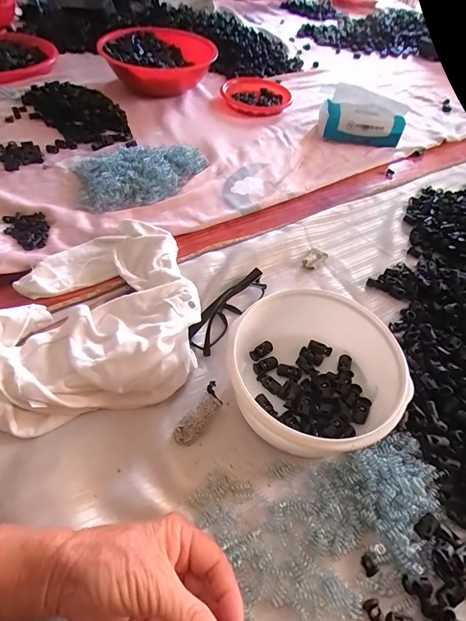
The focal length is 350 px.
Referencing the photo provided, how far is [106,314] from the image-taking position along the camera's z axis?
15.96 inches

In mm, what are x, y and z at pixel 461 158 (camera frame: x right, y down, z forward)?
(462, -308, 718)

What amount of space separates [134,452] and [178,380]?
0.079 m

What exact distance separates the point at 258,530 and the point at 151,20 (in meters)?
1.710

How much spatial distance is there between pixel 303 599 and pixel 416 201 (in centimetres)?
58.2

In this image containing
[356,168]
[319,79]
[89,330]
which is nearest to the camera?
[89,330]

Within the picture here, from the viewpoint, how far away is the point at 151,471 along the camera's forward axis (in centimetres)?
32.7

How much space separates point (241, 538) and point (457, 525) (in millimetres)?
191

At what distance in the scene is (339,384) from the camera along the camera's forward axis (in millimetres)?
370

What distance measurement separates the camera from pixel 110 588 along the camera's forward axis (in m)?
0.214

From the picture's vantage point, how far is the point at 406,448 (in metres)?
0.334

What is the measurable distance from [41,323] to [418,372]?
0.427 metres

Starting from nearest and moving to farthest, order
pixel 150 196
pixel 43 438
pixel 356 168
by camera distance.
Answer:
pixel 43 438, pixel 150 196, pixel 356 168

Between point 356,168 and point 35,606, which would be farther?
point 356,168

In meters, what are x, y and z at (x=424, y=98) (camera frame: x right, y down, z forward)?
(0.494, -0.545, 0.913)

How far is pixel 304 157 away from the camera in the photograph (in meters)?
0.686

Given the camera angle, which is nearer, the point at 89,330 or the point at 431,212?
the point at 89,330

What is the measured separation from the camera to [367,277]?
49.0 centimetres

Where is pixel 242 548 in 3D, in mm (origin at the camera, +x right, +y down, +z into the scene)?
(8, 195, 290)

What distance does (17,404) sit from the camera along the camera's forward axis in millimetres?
339

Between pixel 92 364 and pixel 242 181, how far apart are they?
42.7cm

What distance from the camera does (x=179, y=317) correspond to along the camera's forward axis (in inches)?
14.87
